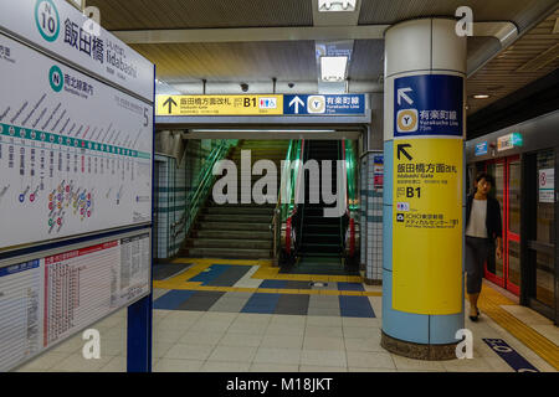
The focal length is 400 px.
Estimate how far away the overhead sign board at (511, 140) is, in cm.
552.7
